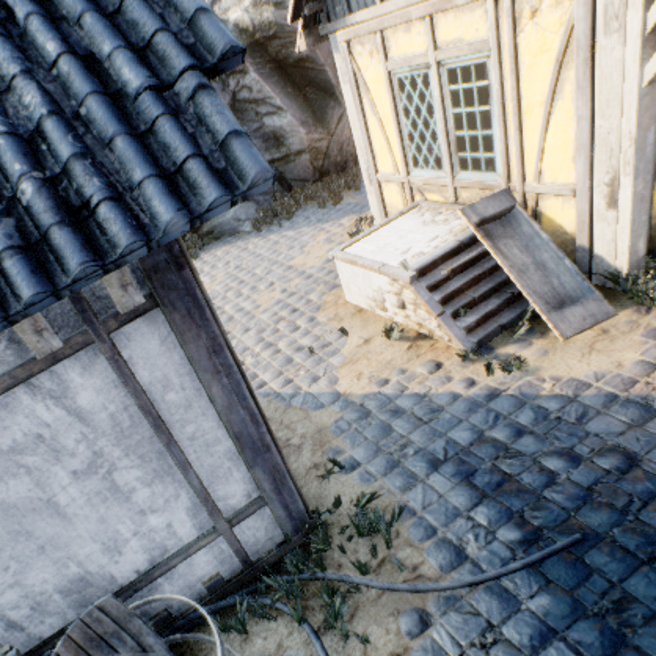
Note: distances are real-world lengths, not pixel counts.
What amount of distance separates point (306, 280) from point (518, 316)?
3638mm

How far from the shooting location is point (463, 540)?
12.2 ft

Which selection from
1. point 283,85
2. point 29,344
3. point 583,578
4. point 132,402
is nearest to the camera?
point 29,344

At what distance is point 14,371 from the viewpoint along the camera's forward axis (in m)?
2.48

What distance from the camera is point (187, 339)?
117 inches

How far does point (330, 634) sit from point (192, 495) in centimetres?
139

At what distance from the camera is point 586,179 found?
5.55 metres

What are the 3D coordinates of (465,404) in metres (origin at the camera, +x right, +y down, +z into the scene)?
(1.28, 0.77, 4.98)

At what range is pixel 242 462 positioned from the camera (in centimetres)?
350

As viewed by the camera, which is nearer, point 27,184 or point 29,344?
point 27,184

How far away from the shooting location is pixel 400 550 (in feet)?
12.4

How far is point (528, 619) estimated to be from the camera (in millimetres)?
3154

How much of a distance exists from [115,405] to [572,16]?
16.3ft

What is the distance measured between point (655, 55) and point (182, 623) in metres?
5.76

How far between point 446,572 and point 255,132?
10871mm

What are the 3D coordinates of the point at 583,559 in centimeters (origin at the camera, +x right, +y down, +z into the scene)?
(167, 156, 342)

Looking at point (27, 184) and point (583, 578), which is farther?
point (583, 578)

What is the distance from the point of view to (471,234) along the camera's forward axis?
6279mm

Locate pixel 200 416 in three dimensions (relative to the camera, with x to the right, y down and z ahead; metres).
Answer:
(-0.86, 0.60, 3.21)

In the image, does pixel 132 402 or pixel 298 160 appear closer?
pixel 132 402

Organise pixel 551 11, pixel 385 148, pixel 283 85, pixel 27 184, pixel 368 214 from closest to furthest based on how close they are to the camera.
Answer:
pixel 27 184
pixel 551 11
pixel 385 148
pixel 368 214
pixel 283 85

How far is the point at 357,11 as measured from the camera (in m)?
7.07

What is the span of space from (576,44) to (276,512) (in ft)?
15.6
